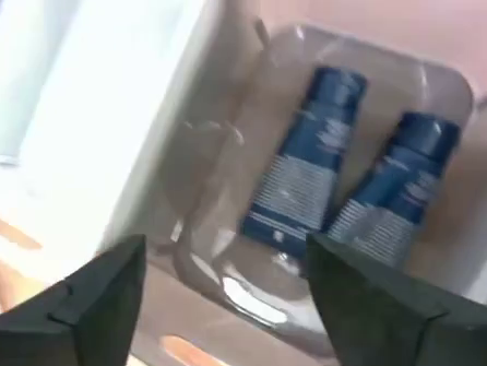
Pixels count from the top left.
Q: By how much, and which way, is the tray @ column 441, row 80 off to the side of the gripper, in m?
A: right 0.120
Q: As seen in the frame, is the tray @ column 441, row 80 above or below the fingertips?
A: above
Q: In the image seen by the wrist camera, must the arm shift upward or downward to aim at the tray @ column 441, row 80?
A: up
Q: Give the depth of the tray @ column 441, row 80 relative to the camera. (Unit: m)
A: 0.190
